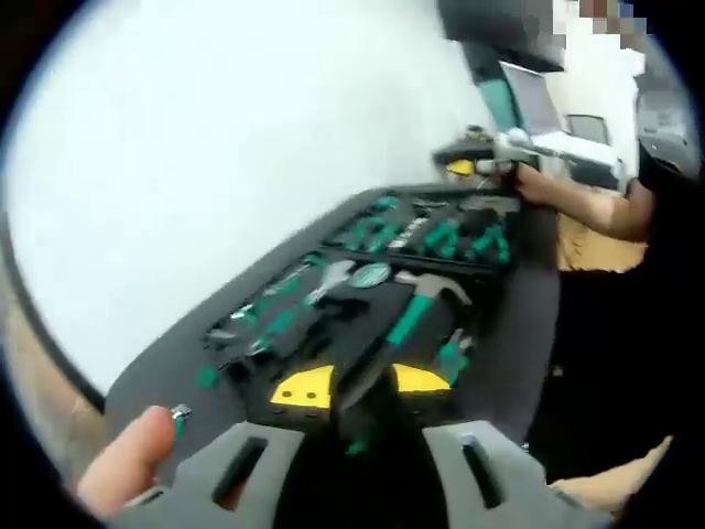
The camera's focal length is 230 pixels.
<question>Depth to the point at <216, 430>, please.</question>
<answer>196 mm</answer>
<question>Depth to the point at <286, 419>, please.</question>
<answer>66 mm</answer>
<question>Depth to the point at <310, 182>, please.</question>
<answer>750 mm</answer>
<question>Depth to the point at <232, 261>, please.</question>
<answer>609 mm</answer>
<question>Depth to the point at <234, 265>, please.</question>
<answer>614 mm</answer>
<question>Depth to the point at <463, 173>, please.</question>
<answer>436 mm</answer>
